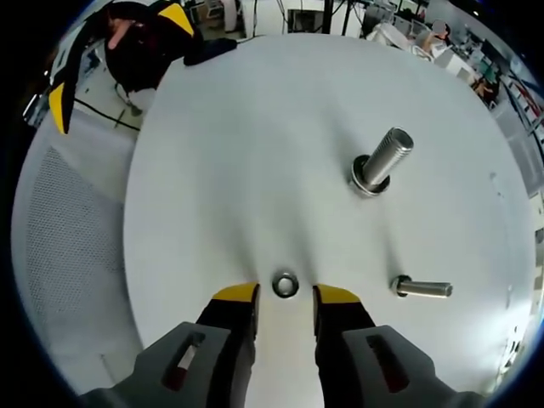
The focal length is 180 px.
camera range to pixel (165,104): 0.194 m
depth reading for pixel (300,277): 0.124 m
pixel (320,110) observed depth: 0.174 m
